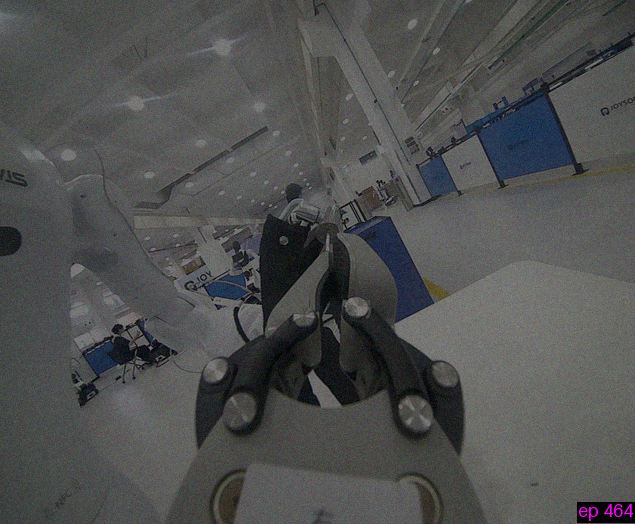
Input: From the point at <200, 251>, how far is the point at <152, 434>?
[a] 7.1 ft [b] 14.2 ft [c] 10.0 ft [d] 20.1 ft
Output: [b]
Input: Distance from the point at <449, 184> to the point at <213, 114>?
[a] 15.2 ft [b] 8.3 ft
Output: [a]
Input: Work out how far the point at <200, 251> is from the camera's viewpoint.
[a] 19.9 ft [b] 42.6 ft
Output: [a]
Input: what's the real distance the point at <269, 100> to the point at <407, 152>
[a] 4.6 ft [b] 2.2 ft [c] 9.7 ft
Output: [c]
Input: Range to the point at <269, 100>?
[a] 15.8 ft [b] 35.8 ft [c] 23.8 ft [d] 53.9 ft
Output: [a]
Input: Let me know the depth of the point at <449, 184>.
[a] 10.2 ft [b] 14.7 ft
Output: [b]
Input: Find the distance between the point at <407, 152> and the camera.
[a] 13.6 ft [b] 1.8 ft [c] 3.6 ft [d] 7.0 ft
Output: [a]
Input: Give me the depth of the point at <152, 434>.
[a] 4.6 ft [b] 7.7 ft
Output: [b]
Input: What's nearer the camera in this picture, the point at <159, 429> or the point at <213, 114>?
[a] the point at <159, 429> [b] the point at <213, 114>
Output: [a]
